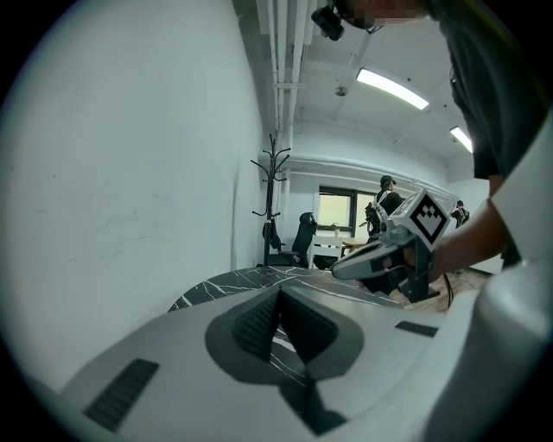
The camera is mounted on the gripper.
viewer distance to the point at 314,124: 7.5 feet
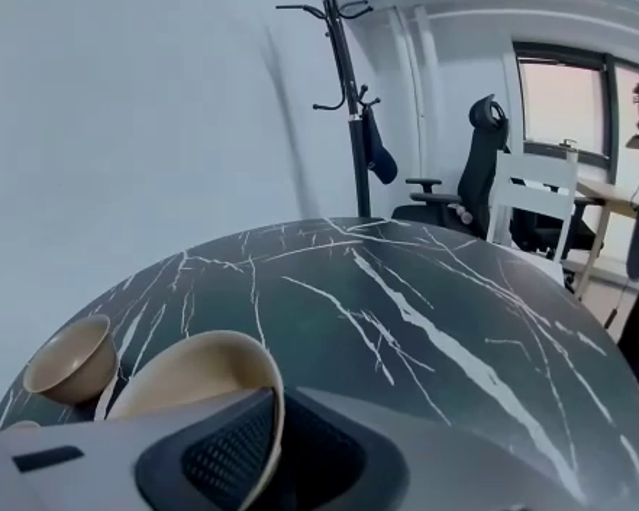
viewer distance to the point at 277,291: 0.9 feet
